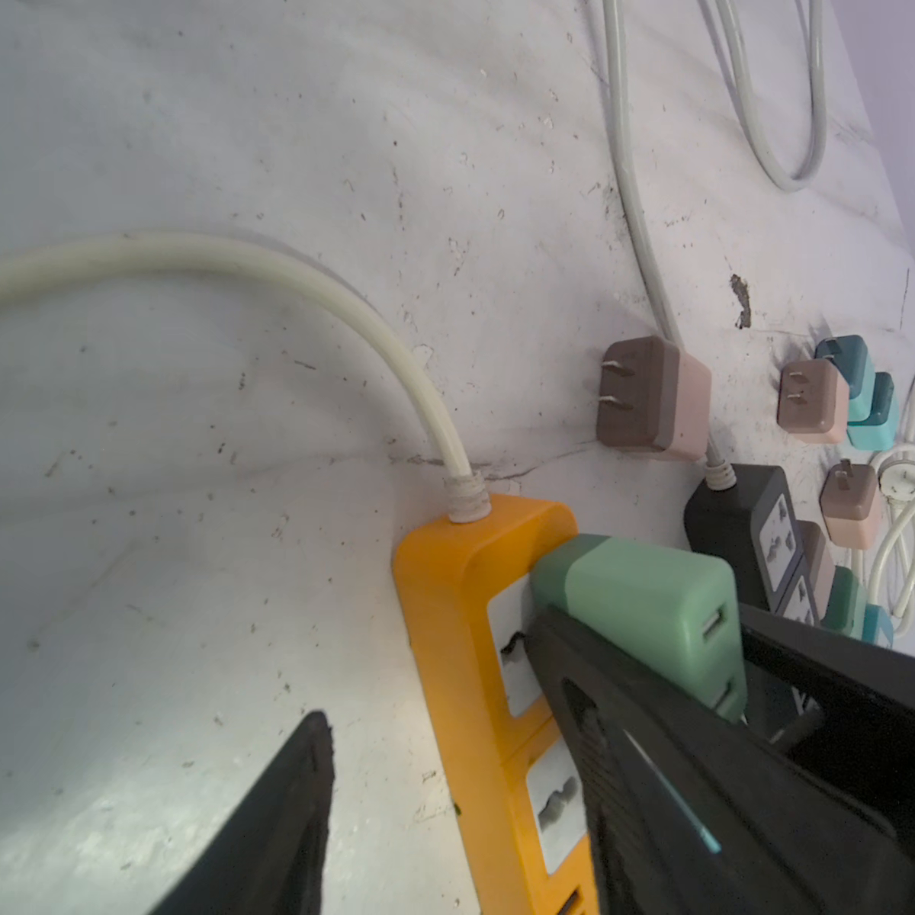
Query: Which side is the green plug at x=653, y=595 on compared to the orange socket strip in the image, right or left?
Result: right
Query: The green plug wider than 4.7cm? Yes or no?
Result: no
